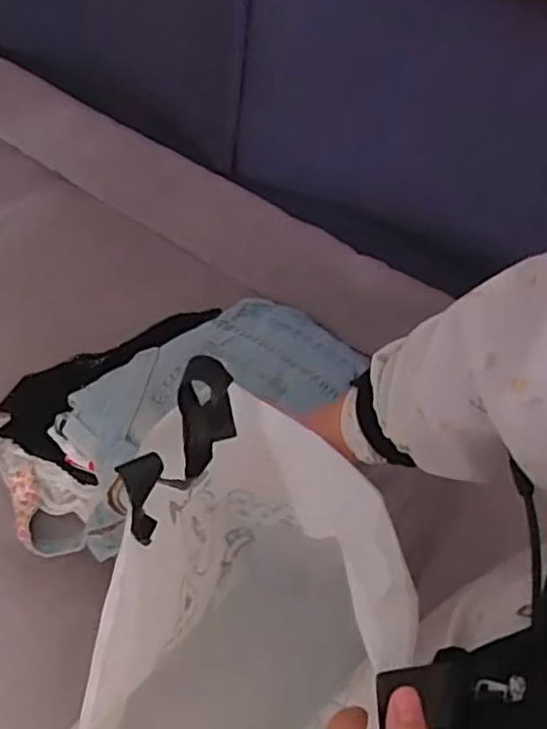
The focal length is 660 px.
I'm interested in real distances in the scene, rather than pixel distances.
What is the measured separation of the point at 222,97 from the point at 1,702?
72.6 centimetres

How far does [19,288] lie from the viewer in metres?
0.89

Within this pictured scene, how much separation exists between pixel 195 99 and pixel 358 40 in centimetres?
24.7

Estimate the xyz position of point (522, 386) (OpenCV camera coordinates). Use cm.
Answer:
(12.4, 1.1, 33.2)

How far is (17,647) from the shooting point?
2.138 feet

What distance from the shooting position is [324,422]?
536mm

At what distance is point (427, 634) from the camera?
50.1 centimetres

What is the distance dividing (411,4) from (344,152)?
0.692 feet

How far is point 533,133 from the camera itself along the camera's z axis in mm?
685

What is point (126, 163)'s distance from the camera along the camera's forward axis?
0.96 metres

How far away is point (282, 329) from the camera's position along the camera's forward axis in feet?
2.44

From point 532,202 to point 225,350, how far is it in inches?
14.81

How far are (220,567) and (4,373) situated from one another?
39.9 cm

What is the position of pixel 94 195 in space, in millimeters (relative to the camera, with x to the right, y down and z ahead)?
(-268, -252, 963)

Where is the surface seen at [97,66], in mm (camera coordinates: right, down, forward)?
(-248, -416, 900)

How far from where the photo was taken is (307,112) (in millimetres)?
810

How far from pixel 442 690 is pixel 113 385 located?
1.491ft

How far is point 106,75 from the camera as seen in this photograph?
0.90m
